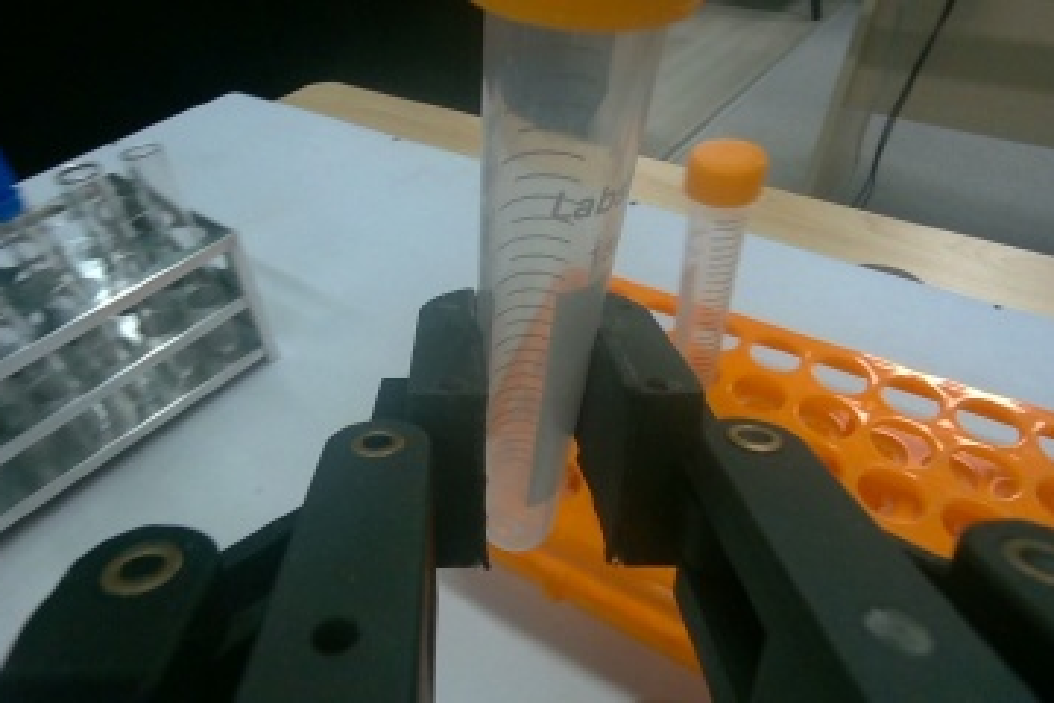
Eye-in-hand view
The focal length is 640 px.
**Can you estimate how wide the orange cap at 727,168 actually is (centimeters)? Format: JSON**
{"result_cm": 2.0}

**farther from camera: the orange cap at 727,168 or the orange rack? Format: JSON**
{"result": "orange rack"}

